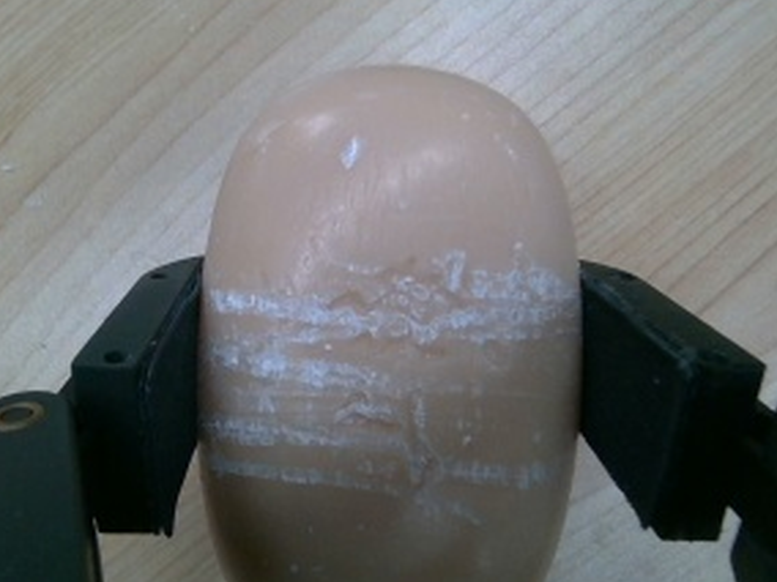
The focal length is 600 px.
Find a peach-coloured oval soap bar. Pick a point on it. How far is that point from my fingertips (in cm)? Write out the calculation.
Where the fingertips would meet: pixel (376, 303), depth ≈ 11.2 cm
Peach-coloured oval soap bar: pixel (389, 375), depth ≈ 7.3 cm
Ahead = object depth − fingertip depth = 7.3 − 11.2 = -3.9 cm
Right of the fingertips ≈ -0.2 cm
Down from the fingertips ≈ 0.8 cm
Distance = √(ahead² + right² + down²) = √((-3.9)² + (-0.2)² + 0.8²) = 4.0 cm
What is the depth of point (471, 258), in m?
0.074
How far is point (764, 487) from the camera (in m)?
0.064
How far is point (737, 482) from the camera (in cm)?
6.8
